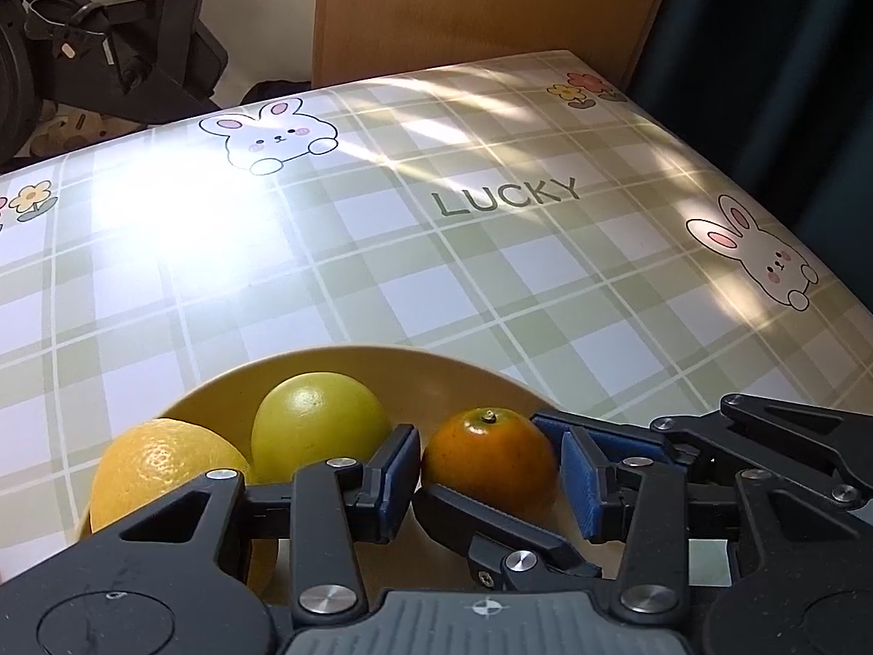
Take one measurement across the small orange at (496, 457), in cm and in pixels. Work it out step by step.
Actual size: about 3.7 cm
Opposite edges: (431, 435), (557, 478)
Size in pixels = sqrt((557 - 431)^2 + (478 - 435)^2) = 133 px
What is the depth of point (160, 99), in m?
0.750
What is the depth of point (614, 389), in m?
0.228
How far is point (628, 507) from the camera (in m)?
0.099
